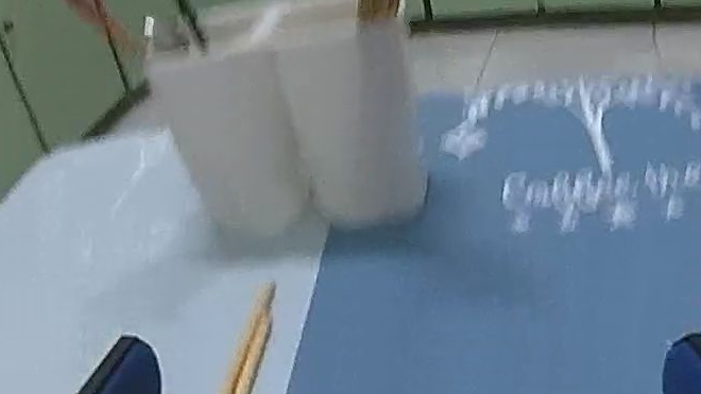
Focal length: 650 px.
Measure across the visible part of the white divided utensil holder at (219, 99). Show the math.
True span: about 13.5 cm
Opposite edges: (213, 14), (241, 231)
Apparent span = sqrt((241 - 213)^2 + (231 - 14)^2) = 219 px
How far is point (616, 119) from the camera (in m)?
0.430
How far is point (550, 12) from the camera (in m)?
1.961
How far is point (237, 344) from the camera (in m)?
0.309
